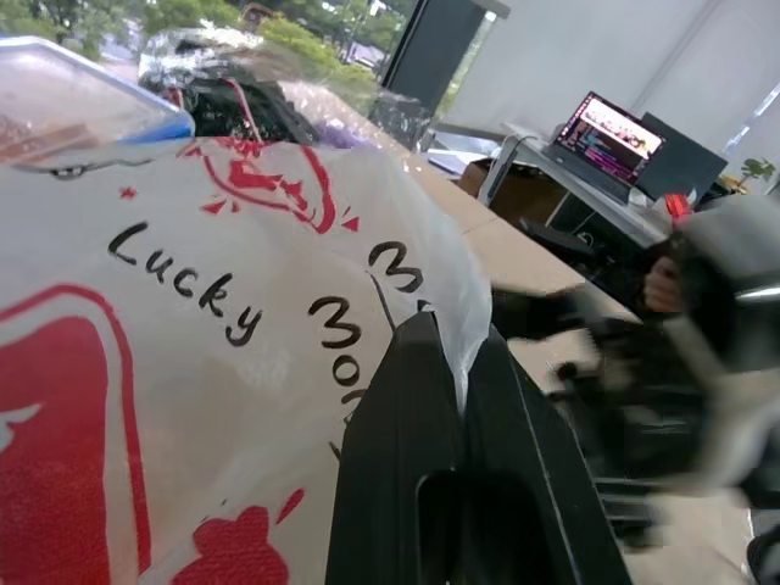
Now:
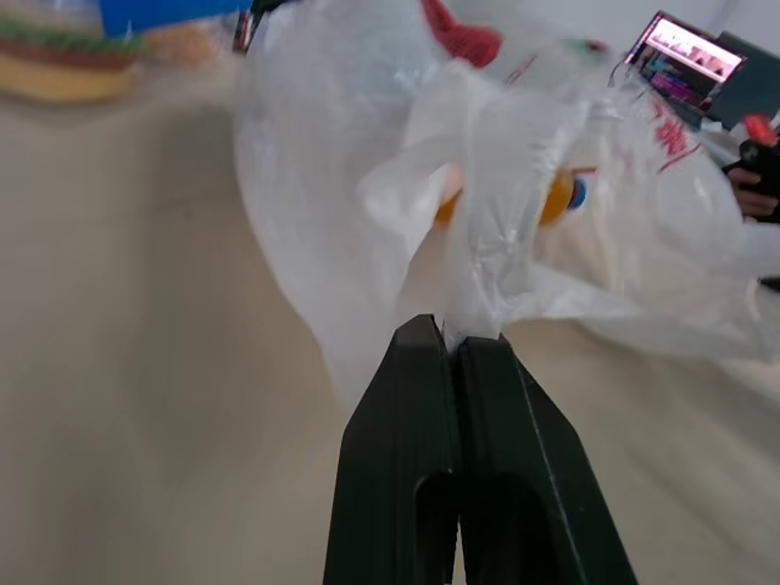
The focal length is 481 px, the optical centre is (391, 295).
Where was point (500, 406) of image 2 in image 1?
on the gripper
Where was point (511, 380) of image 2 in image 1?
on the gripper
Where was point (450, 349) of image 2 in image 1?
on the gripper
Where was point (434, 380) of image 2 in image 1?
on the gripper
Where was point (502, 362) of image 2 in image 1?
on the gripper
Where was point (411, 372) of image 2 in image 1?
on the gripper
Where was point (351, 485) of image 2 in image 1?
on the gripper
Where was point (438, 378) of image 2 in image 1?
on the gripper
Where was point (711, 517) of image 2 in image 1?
out of view
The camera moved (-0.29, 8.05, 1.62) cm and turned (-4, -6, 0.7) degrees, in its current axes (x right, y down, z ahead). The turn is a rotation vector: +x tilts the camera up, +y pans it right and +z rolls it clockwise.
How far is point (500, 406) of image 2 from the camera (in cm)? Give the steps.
Same point in image 1: it moves with the camera, so can't triangulate
Depth by eye ≈ 6.5 cm
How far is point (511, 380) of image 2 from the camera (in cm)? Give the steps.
Same point in image 1: it moves with the camera, so can't triangulate
Depth by eye ≈ 6.9 cm
